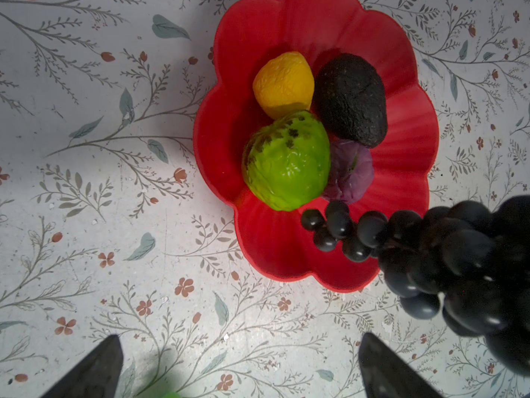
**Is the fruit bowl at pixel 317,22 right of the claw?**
yes

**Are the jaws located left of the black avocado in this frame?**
yes

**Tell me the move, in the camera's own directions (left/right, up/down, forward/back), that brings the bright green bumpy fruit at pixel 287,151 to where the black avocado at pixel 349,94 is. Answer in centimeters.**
right 6.4 cm / up 5.6 cm / forward 4.2 cm

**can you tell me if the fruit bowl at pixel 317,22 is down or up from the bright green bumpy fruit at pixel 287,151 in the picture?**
up

